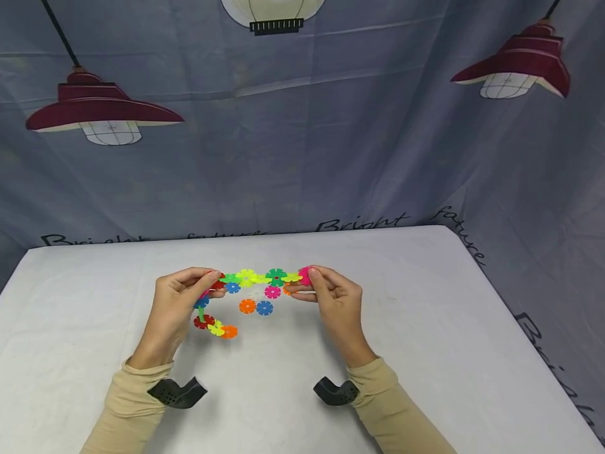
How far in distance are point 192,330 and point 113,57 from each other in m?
0.469

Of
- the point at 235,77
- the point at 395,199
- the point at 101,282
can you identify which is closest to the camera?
the point at 235,77

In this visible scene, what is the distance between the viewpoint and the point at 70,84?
0.336 meters

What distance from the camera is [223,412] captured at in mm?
449

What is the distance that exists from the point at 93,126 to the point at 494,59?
0.603 m

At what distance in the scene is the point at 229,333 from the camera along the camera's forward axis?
46.8 centimetres

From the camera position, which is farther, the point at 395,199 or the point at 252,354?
the point at 395,199

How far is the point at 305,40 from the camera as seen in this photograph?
0.371 metres

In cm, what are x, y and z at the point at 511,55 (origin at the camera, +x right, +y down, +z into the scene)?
(31.5, -28.8, 48.9)

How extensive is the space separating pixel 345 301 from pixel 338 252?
27.6 centimetres

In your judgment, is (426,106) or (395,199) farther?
(395,199)

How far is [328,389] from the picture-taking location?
0.415m

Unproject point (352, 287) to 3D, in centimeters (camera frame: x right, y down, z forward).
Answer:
(6.9, 9.4, 42.1)

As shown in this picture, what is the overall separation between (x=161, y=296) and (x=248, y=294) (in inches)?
8.64

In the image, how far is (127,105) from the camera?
0.370 meters

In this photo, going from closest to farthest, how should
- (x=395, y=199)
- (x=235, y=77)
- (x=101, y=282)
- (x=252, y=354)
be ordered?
(x=235, y=77)
(x=252, y=354)
(x=101, y=282)
(x=395, y=199)

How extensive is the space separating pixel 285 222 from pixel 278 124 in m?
0.267

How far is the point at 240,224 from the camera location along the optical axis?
649 millimetres

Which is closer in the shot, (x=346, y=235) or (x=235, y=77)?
(x=235, y=77)

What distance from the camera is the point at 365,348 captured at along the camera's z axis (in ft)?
1.380

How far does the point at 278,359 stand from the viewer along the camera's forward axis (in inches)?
20.20

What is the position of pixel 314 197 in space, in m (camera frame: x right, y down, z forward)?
(0.022, -0.066, 0.608)

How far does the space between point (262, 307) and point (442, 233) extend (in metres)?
0.484
